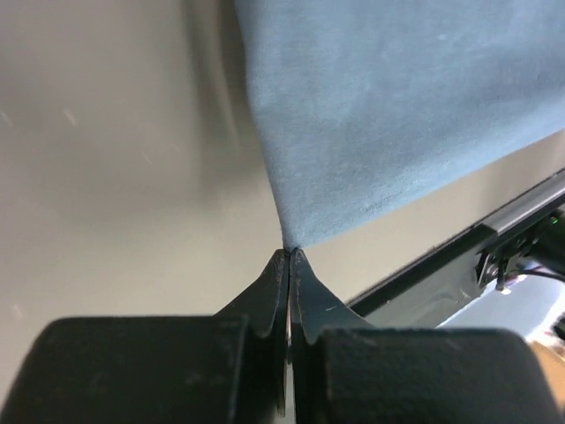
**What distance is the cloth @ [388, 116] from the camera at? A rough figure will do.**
0.16 m

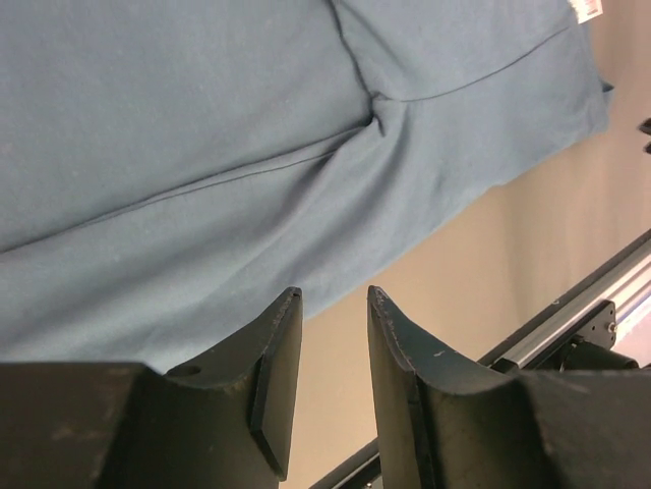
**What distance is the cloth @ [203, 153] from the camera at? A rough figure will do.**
0.23 m

